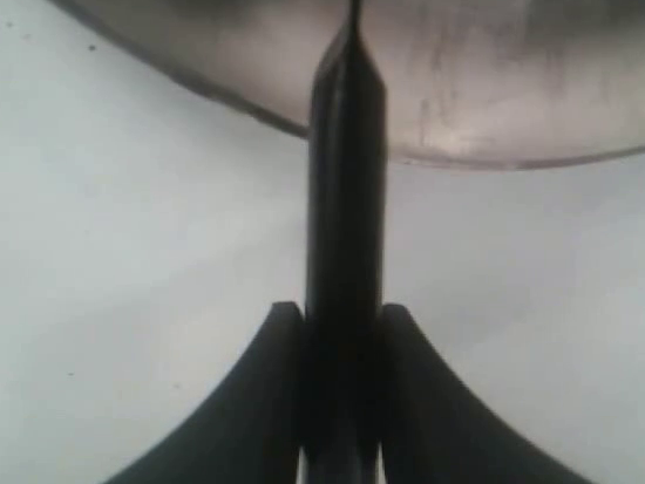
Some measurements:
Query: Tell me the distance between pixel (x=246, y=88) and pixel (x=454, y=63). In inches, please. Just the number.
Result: 1.8
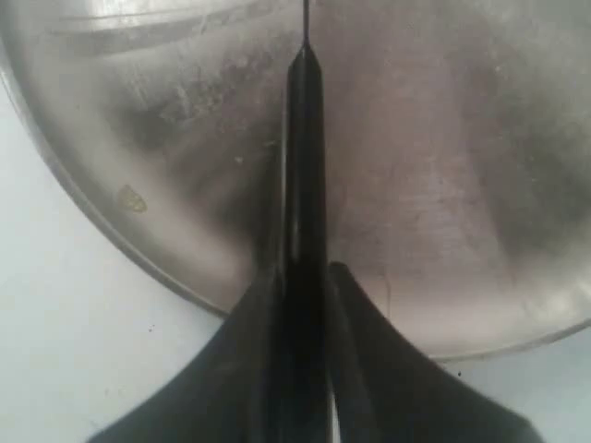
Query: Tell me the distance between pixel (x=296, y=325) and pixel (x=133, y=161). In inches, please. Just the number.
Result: 2.8
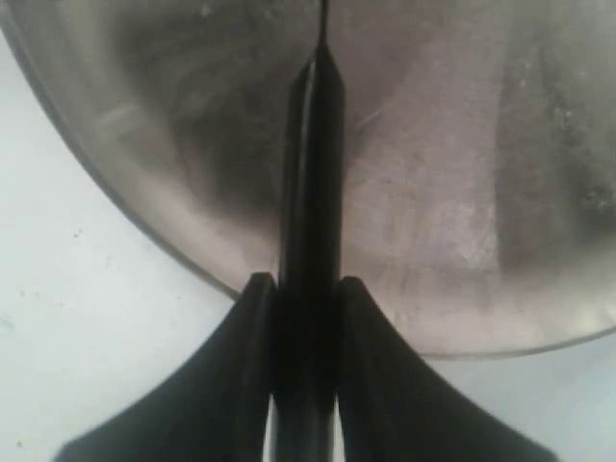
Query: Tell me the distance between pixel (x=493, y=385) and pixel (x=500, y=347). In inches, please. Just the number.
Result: 1.4
